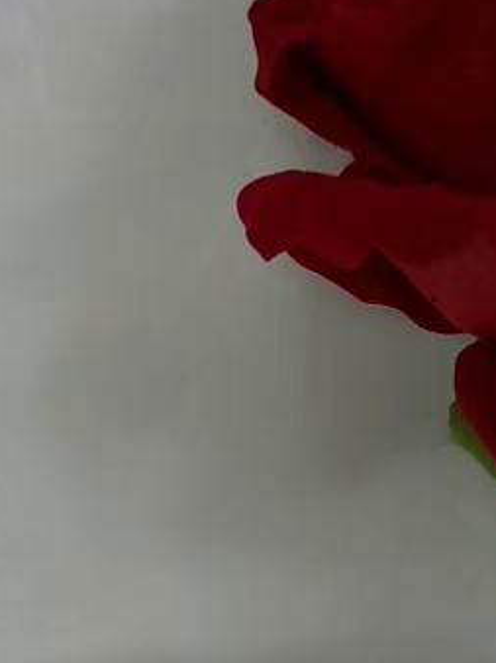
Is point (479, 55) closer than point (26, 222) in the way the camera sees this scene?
Yes

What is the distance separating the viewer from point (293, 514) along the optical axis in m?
0.139

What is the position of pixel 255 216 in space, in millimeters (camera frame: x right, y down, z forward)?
(1, -12, 87)

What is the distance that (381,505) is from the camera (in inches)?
5.48

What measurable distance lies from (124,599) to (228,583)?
2.0 centimetres

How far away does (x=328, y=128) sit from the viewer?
8.0 centimetres

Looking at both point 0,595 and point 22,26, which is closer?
point 22,26

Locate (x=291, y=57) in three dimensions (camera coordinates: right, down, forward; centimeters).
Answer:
(0.4, -2.6, 7.8)

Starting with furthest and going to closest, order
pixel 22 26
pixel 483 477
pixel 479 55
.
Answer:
pixel 483 477, pixel 22 26, pixel 479 55

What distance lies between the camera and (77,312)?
127 mm

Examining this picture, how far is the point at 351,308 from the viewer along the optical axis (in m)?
0.129

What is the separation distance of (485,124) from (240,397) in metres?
0.074

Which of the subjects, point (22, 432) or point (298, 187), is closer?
point (298, 187)

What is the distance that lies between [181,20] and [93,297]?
43mm

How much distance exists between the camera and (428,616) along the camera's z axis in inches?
5.80

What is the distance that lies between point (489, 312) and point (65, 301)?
71 millimetres

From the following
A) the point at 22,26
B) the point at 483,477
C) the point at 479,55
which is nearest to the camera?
the point at 479,55

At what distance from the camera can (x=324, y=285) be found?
12.7 centimetres

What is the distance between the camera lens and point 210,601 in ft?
0.471

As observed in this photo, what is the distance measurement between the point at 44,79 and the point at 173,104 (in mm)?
19

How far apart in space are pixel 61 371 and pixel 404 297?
2.36 inches

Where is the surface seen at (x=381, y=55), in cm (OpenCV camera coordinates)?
(1.1, -2.3, 6.9)

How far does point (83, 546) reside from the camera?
13.9 cm
